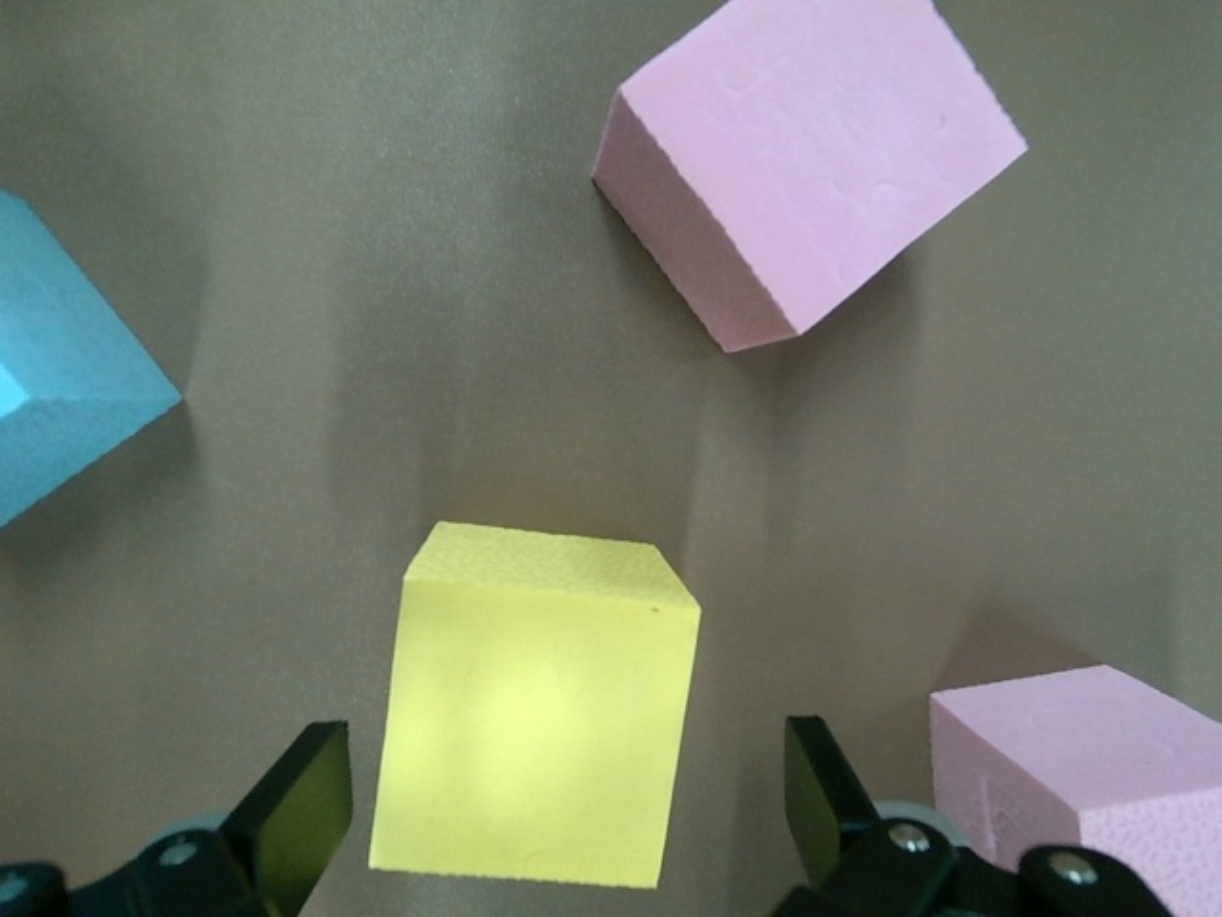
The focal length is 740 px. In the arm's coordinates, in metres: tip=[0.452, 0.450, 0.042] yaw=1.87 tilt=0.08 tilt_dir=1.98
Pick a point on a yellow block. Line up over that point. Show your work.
Yellow block: pixel (535, 747)
Spot straight below the gripper: (567, 730)
Gap right in the image ~ -0.006 m
Gap up in the image ~ 0.007 m, after correcting for the viewing angle (in raw pixels, the point is below the landing spot)
Image right, in the arm's axes = (cos(yaw), sin(yaw)) = (cos(1.87), sin(1.87)) = (-0.295, 0.956)
Image up, in the arm's axes = (-sin(yaw), cos(yaw)) = (-0.956, -0.295)
Move = gap right * image right + gap up * image up = -0.006 * (-0.295, 0.956) + 0.007 * (-0.956, -0.295) = (-0.005, -0.008) m
New position = tip + move = (0.452, 0.450) + (-0.005, -0.008) = (0.447, 0.442) m
Distance to move = sqrt((-0.005)**2 + (-0.008)**2) = 0.009 m
Lined up to begin with (within 0.02 m)? 0.009 < 0.02, so yes
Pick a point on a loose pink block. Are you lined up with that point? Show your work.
Loose pink block: pixel (802, 172)
Spot straight below the gripper: (567, 730)
Gap right in the image ~ 0.049 m
Gap up in the image ~ 0.117 m
Image right, in the arm's axes = (cos(yaw), sin(yaw)) = (cos(1.87), sin(1.87)) = (-0.295, 0.956)
Image up, in the arm's axes = (-sin(yaw), cos(yaw)) = (-0.956, -0.295)
Move = gap right * image right + gap up * image up = 0.049 * (-0.295, 0.956) + 0.117 * (-0.956, -0.295) = (-0.126, 0.012) m
New position = tip + move = (0.452, 0.450) + (-0.126, 0.012) = (0.326, 0.462) m
Distance to move = sqrt((-0.126)**2 + 0.012**2) = 0.127 m
Lined up (within 0.02 m)? 0.127 >= 0.02, so no
